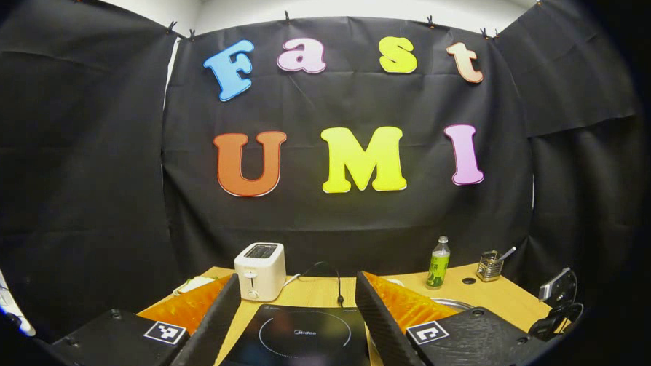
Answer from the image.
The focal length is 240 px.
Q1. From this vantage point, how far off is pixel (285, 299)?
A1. Somewhere near 610 millimeters.

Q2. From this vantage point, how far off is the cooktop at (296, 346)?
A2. Somewhere near 338 millimeters.

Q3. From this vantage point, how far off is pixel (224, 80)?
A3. Somewhere near 903 millimeters.

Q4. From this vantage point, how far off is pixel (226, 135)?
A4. Somewhere near 896 millimeters.

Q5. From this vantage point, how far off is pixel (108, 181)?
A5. Somewhere near 579 millimeters.

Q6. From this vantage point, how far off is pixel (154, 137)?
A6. Somewhere near 790 millimeters.

